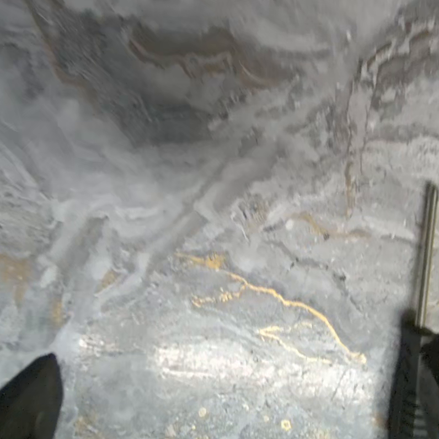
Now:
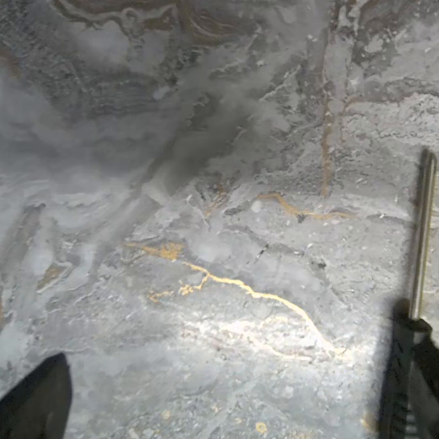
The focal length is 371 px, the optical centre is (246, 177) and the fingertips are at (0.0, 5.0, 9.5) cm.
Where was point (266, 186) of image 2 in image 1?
[298, 208]
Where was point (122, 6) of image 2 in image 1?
[186, 52]
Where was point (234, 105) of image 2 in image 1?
[274, 138]
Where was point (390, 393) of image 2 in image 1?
[398, 393]
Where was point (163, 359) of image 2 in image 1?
[202, 359]
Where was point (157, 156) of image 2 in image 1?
[208, 178]
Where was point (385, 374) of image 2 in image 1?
[394, 376]
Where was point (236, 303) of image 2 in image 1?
[269, 309]
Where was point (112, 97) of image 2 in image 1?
[173, 127]
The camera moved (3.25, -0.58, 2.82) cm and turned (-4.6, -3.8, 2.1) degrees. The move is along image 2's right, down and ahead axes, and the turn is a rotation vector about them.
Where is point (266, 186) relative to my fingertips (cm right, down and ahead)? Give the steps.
In image 1: (298, 208)
Lens distortion: small
Without the rotation = (298, 208) rotated by (4.6, 3.8, -2.1) degrees = (324, 176)
Shift in x = 324 - 266 = 58 px
Pixels from centre = 324 - 246 = 78 px
Depth = (focal length * move right - pixels from centre * move ahead) / shift = (371 * 3.25 - 78 * 2.82) / 58 = (1205.75 - 219.96) / 58 = 985.79 / 58 = 17.0 cm
Right of the camera = (x - centre x) * depth / focal length = (266 - 246) * 17.0 / 371 = 0.9 cm
Down from the camera = (y - centre y) * depth / focal length = (186 - 177) * 17.0 / 371 = 0.4 cm
Offset = (right, down, depth) - fingertips = (0.9, 0.4, 17.0) - (0.0, 5.0, 9.5) = (0.9, -4.6, 7.5) cm
Between the fingers? no
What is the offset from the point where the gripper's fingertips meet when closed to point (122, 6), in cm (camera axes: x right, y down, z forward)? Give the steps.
In image 1: (186, 52)
Lens distortion: small
Without the rotation = (186, 52) rotated by (4.6, 3.8, -2.1) degrees = (204, 21)
Shift in x = 204 - 122 = 82 px
Pixels from centre = 204 - 246 = -42 px
Depth = (focal length * move right - pixels from centre * move ahead) / shift = (371 * 3.25 - (-42) * 2.82) / 82 = (1205.75 - (-118.44)) / 82 = 1324.19 / 82 = 16.1 cm
Right of the camera ≈ -5.5 cm
Down from the camera ≈ -7.0 cm
Offset = (right, down, depth) - fingertips = (-5.5, -7.0, 16.1) - (0.0, 5.0, 9.5) = (-5.5, -12.0, 6.6) cm
Between the fingers? no
